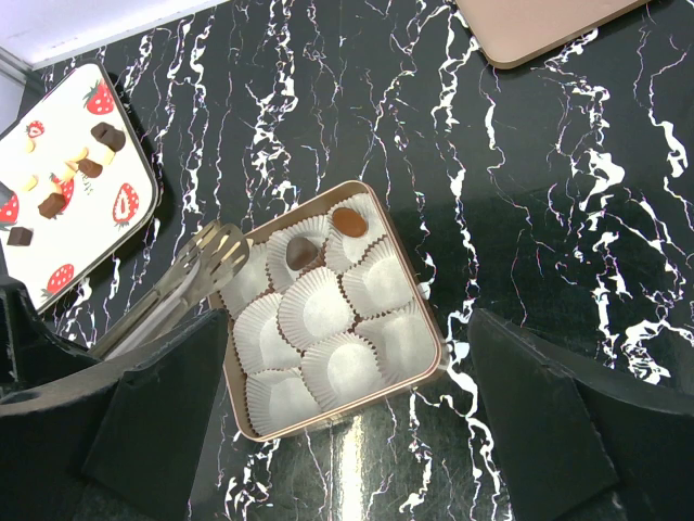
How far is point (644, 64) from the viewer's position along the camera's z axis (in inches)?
14.83

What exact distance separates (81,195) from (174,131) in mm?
165

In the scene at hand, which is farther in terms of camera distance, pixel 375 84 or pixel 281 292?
pixel 375 84

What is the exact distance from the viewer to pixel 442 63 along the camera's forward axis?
450mm

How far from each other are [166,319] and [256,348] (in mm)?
108

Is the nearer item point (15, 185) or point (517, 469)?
point (517, 469)

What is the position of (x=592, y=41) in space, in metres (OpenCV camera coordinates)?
(0.229, -0.212, 0.399)

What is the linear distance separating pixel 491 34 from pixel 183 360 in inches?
18.00

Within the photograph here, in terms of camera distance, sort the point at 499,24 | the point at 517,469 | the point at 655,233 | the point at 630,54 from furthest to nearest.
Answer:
the point at 499,24
the point at 630,54
the point at 655,233
the point at 517,469

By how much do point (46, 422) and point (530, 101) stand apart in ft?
1.455

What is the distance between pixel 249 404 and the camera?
38.2 cm

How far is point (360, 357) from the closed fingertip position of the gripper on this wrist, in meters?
0.220

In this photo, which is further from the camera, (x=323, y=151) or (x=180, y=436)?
(x=323, y=151)

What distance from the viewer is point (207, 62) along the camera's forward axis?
0.582 metres

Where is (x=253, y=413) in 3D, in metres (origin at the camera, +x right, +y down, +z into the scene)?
(-0.088, 0.132, 0.379)

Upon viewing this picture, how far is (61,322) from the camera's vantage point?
54.5 cm

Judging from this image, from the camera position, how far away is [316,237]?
423mm

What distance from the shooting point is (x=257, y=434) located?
0.361 m

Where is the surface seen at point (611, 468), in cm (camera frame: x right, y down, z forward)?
(4.2, 3.3, 6.8)

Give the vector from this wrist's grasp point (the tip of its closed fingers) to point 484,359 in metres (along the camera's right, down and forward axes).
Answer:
(0.043, 0.010, -0.018)

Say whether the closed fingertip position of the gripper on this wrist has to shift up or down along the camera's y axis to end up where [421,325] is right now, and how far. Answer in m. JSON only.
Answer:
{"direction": "down", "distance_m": 0.029}

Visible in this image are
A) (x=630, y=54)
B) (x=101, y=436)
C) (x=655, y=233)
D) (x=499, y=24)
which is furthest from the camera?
(x=499, y=24)

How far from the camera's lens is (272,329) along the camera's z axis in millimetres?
405

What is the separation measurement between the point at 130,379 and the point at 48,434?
0.079 ft

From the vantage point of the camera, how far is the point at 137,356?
99 mm

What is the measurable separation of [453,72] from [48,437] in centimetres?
46.8

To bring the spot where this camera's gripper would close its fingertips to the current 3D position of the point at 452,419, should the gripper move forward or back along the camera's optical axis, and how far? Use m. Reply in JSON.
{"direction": "forward", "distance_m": 0.204}
